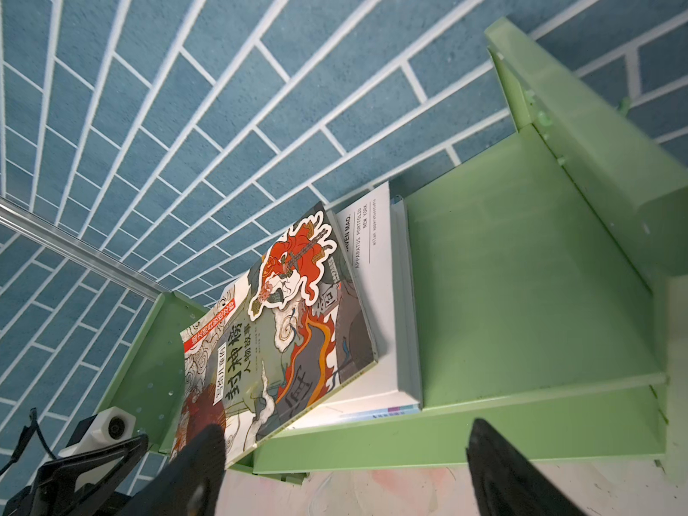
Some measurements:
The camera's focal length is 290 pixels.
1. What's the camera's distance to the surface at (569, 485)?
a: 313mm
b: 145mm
a
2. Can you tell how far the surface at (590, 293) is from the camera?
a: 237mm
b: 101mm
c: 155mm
c
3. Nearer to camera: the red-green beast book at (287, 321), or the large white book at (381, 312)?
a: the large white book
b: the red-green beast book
a
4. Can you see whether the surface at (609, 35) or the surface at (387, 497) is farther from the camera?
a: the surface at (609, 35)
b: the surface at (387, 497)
b
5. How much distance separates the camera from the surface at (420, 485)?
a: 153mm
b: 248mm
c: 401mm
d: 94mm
c
